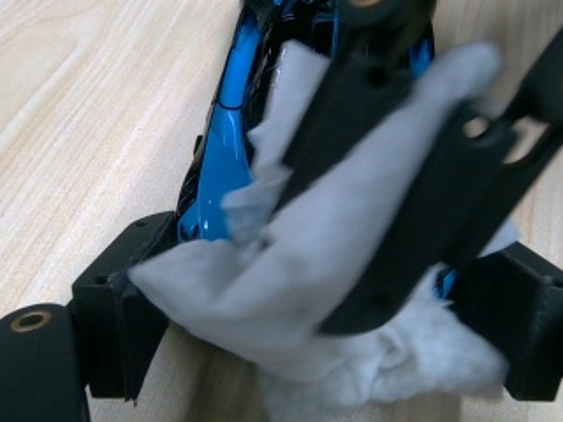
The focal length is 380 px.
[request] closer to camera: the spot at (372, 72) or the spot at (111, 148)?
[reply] The spot at (372, 72).
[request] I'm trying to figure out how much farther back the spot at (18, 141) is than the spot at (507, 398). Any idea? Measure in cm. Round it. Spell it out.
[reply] Four centimetres.
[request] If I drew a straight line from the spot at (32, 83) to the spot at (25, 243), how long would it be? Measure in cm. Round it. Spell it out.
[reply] Seven centimetres.
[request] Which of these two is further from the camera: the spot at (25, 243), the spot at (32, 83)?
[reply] The spot at (32, 83).
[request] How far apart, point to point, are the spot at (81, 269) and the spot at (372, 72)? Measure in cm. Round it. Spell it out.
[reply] Ten centimetres.
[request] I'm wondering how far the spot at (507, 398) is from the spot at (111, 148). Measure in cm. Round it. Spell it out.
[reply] Thirteen centimetres.
